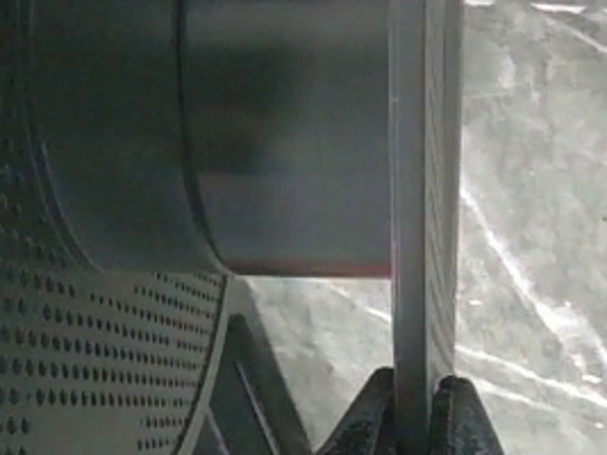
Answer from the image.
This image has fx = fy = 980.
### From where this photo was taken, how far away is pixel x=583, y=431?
0.366 meters

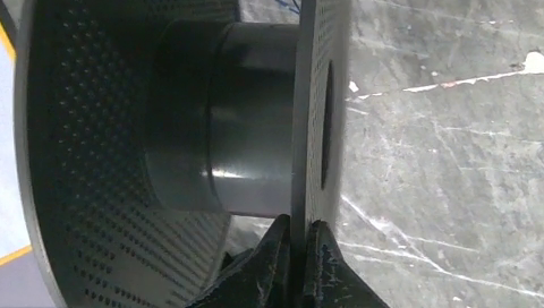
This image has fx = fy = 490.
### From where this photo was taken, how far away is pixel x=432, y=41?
0.321 meters

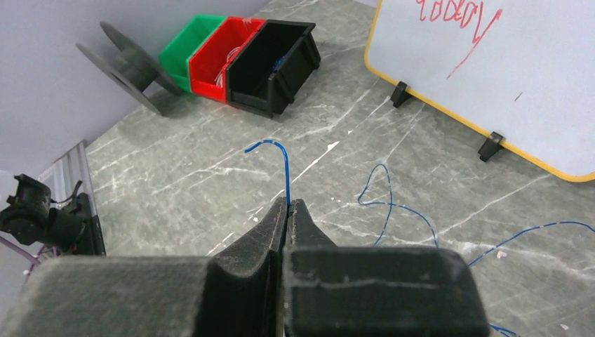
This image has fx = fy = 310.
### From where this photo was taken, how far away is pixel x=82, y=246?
0.559 meters

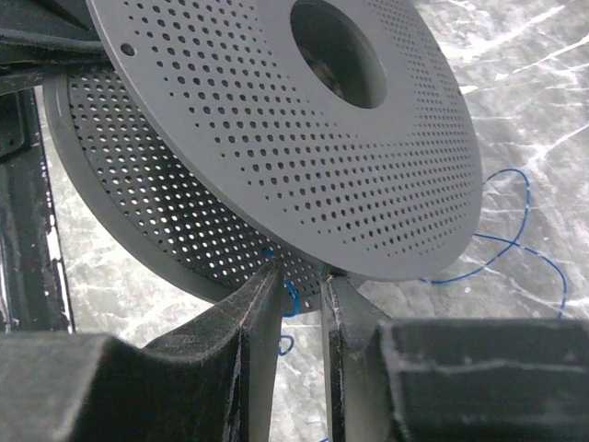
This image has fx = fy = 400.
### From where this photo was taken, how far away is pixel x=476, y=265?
0.318 meters

